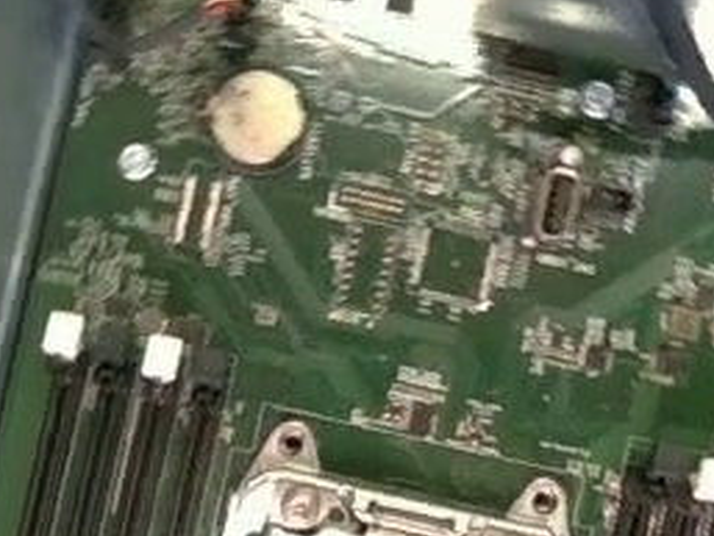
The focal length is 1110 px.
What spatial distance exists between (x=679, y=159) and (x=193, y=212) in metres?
0.106

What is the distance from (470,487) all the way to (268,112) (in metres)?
0.091

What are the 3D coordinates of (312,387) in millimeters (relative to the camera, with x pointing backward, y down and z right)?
(-237, 26, -10)

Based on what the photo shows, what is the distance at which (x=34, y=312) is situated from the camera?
23.6cm

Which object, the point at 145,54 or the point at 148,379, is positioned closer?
the point at 148,379

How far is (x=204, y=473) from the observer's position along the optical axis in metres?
0.230

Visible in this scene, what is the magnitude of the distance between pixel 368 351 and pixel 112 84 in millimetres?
80

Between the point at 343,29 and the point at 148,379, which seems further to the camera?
the point at 343,29

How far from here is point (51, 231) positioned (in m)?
0.238

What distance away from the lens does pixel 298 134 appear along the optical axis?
0.238 m

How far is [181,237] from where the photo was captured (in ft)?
0.784

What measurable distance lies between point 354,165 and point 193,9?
0.047 meters

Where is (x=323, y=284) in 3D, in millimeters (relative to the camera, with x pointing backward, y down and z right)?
(-239, 4, -7)

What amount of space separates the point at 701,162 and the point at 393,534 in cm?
10.5

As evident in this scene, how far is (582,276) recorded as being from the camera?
0.794ft

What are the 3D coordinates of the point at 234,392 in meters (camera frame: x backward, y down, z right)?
(-0.236, 0.027, -0.026)

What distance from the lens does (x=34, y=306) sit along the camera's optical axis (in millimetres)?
236

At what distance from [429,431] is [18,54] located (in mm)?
113

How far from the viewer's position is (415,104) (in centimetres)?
24.4

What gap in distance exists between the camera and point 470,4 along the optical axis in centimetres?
26.1
